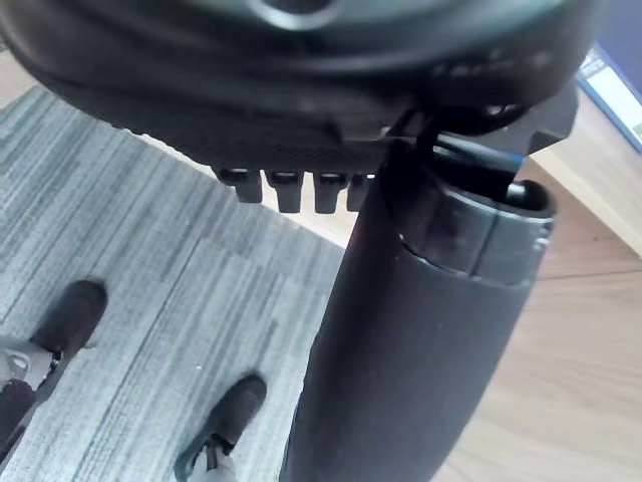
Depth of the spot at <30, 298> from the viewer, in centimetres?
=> 45.7cm
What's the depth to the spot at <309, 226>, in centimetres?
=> 66.8cm
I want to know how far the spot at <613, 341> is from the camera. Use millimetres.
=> 397mm
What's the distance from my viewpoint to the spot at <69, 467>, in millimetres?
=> 445mm
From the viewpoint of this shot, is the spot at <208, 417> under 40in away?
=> yes
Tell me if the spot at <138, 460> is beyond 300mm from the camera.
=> yes
